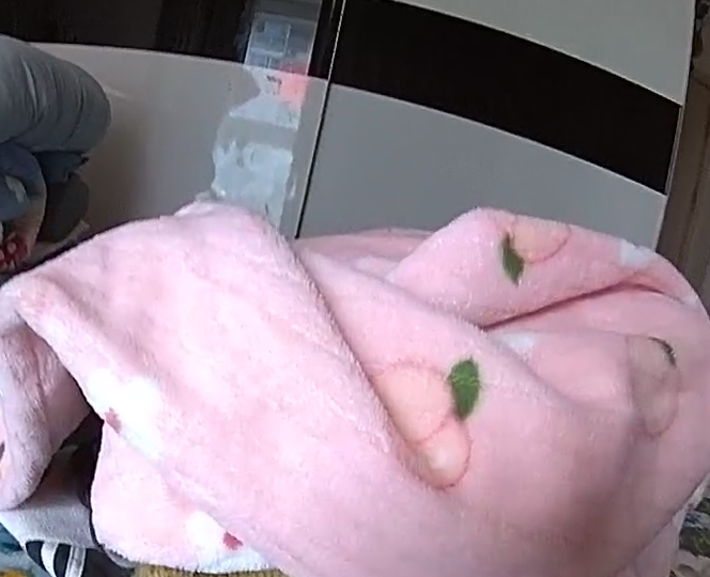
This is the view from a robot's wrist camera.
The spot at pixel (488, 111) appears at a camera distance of 1.691 m.
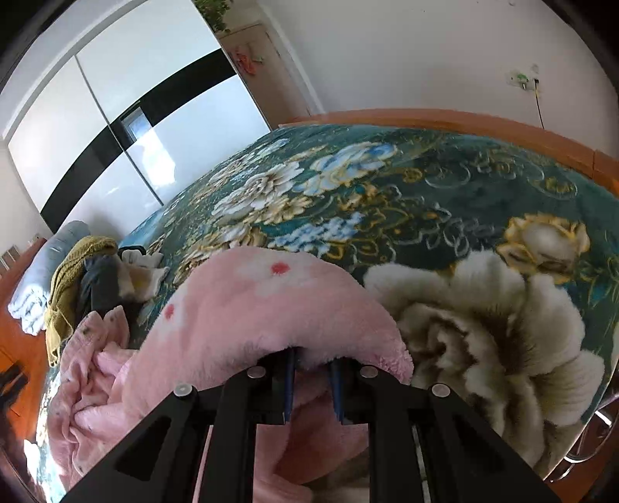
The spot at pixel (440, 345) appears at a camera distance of 0.137 m.
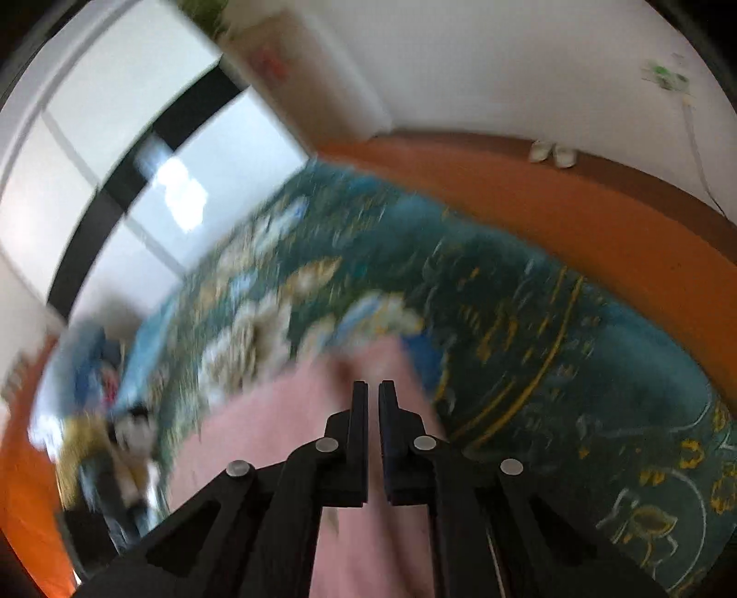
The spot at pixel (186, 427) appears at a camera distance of 0.394 m.
